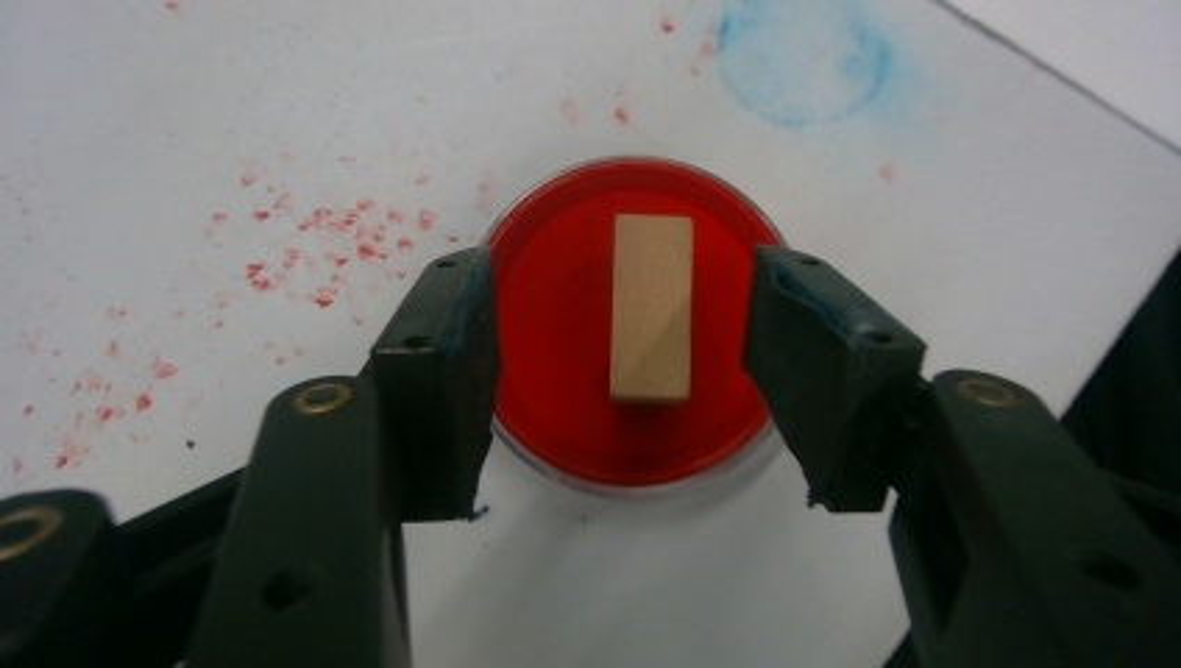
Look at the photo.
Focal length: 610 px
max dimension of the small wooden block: 3 cm.
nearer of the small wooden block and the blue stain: The small wooden block.
